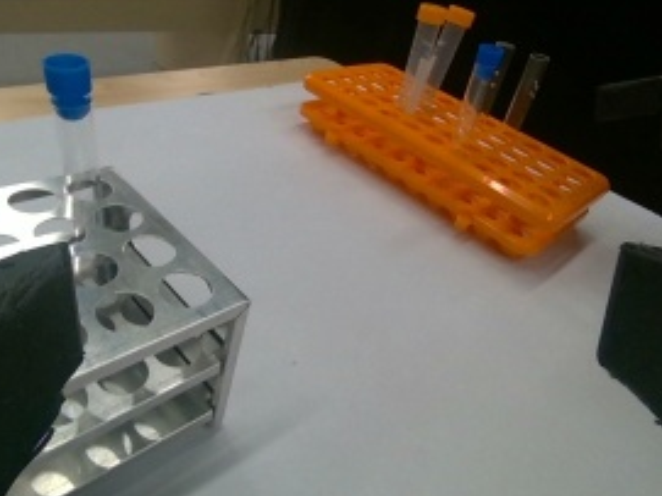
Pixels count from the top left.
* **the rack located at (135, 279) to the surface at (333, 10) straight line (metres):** 1.45
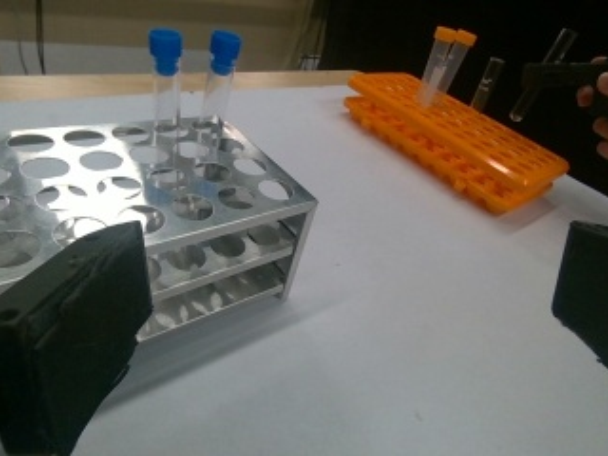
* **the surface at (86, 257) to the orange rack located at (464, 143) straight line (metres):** 0.40
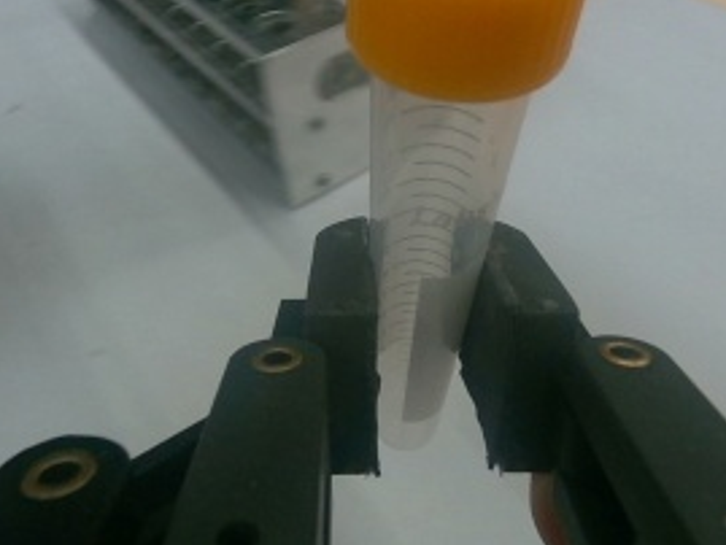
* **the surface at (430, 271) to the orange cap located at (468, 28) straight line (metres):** 0.03
